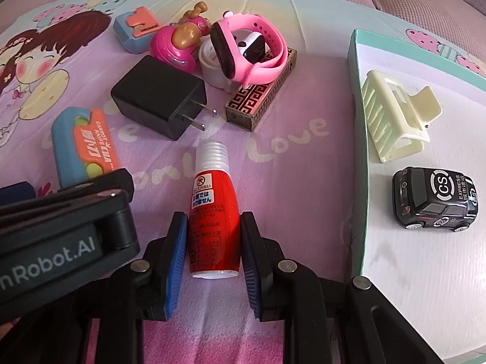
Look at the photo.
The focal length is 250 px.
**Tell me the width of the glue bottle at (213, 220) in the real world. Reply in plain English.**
Maybe 2.3 cm.

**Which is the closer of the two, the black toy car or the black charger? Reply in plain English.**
The closer one is the black toy car.

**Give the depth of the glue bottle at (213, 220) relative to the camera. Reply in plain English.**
Roughly 11.0 cm from the viewpoint.

